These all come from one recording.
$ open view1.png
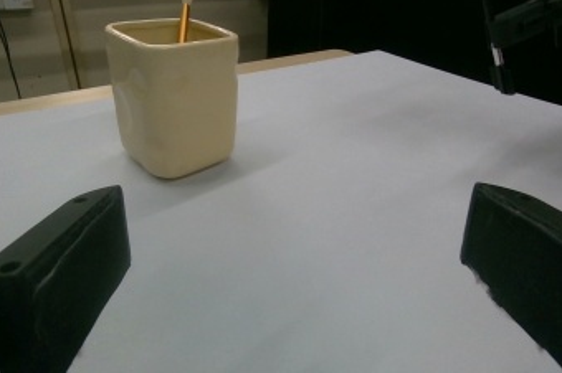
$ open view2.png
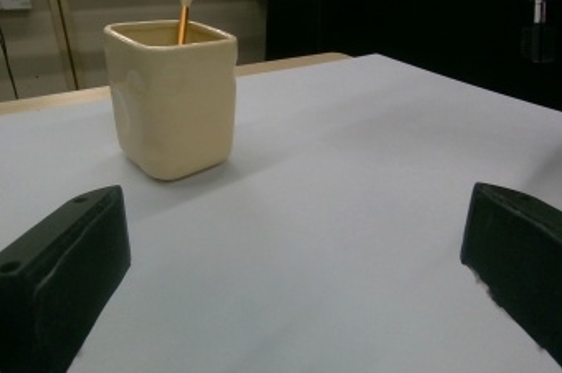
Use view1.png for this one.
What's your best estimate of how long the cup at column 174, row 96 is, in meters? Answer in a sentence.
I make the cup at column 174, row 96 about 0.138 meters.
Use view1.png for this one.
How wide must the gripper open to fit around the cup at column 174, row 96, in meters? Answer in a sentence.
It's about 0.095 meters across.
